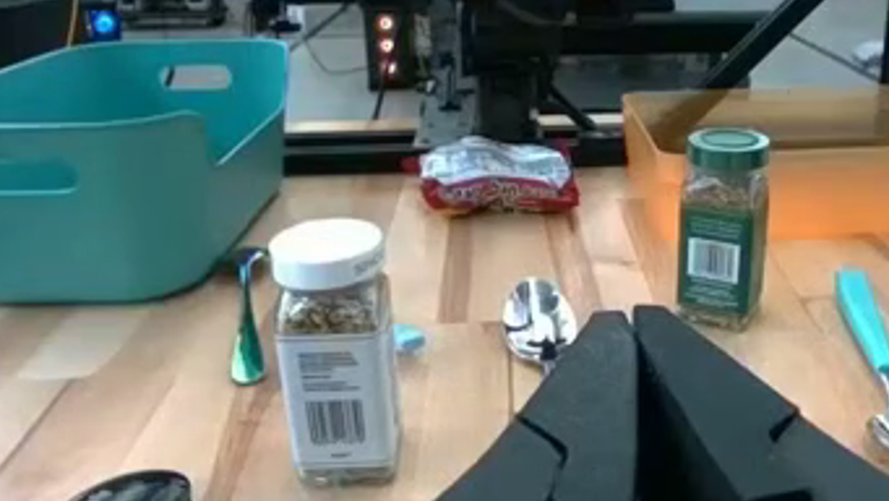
Q1. What is the projected distance from the fingertips to the teal handle along the approach direction?
1: 0.74 m
2: 0.34 m
A1. 2

Q2. Which way, and how far, should the hand shift sideways to be centered on the teal handle?
1: right: 0.17 m
2: left: 0.17 m
A2. 1

Q3. Is the spice jar near x=335, y=332 less than 0.5 m from the gripper's fingertips?
1: Yes
2: No
A3. 1

